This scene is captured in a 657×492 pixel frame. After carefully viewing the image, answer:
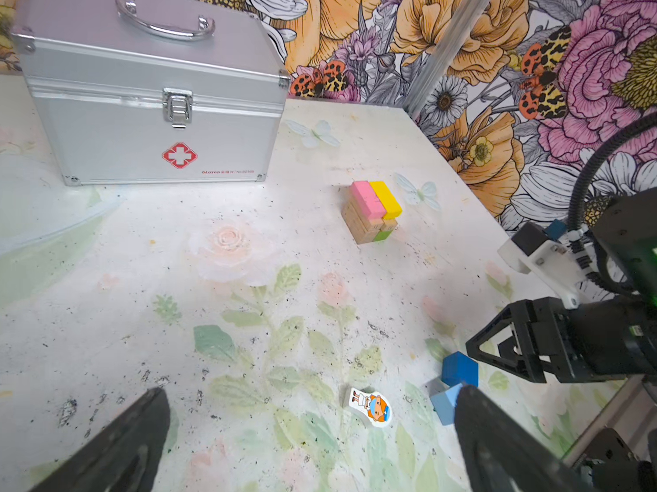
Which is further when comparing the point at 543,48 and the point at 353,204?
the point at 543,48

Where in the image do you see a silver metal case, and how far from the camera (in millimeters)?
[158, 98], 302 millimeters

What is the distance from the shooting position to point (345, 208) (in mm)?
477

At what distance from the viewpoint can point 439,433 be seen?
34.7 cm

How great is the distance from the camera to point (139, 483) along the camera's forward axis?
8.0cm

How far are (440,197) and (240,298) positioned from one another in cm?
46.8

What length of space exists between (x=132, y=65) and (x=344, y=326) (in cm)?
34.6

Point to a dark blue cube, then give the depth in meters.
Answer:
[459, 369], 0.369 meters

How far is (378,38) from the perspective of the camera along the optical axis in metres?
0.67

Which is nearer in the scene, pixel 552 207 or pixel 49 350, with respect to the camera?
pixel 49 350

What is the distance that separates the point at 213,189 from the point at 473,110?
0.66 meters

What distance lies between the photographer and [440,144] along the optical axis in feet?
2.72

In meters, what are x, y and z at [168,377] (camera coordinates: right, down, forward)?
(-0.152, 0.116, 0.275)

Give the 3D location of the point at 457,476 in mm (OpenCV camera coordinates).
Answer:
(136, 229, 328)

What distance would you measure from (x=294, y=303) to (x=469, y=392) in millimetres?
288

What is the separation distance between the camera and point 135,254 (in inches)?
12.83

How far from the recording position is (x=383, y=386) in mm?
351

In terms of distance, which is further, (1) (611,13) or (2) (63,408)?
(1) (611,13)

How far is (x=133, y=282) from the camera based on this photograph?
309 mm
